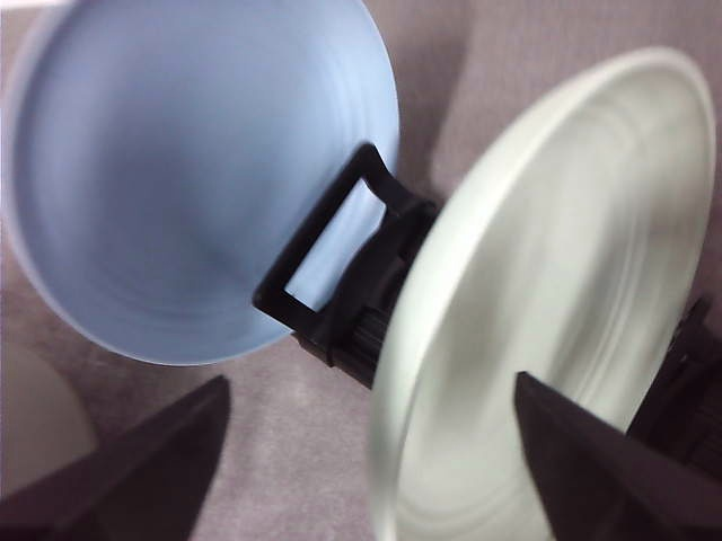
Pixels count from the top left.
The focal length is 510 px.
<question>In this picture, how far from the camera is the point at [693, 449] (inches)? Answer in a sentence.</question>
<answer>I'd say 9.5 inches.</answer>
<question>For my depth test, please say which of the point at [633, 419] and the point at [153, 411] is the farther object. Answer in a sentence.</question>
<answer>The point at [153, 411] lies farther out.</answer>
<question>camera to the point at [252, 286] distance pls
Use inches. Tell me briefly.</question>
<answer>Estimated at 11.4 inches.</answer>
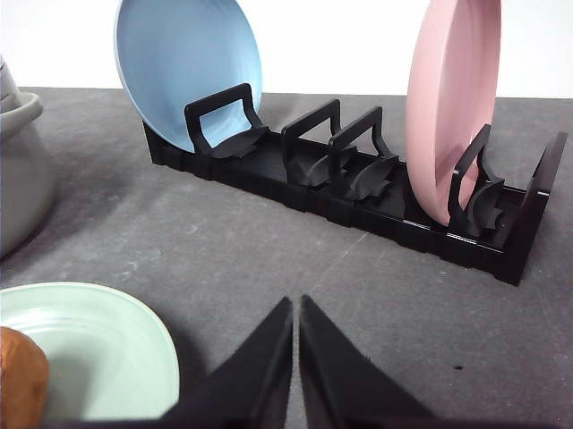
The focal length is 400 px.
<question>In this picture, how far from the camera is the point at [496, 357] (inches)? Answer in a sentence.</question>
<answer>I'd say 9.8 inches.</answer>
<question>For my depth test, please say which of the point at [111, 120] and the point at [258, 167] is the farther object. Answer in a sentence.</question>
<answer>The point at [111, 120] lies farther out.</answer>
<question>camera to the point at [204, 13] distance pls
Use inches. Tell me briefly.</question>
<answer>Estimated at 18.5 inches.</answer>
